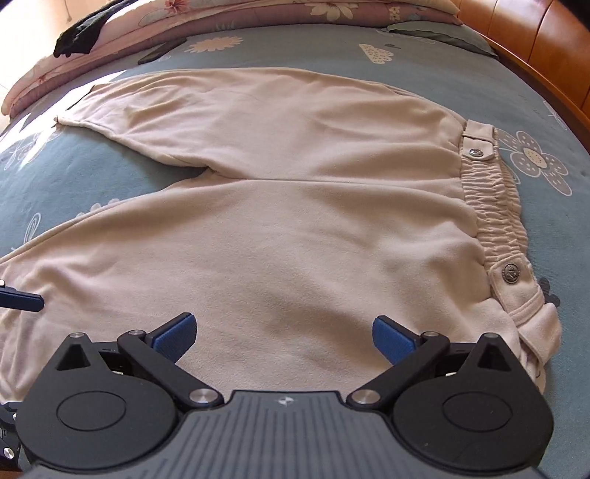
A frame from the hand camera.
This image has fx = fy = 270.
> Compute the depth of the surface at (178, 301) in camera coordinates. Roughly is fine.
187 mm
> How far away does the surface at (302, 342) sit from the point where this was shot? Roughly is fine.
168 mm
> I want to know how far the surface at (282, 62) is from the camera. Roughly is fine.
412 mm
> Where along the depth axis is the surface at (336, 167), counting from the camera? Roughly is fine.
236 mm
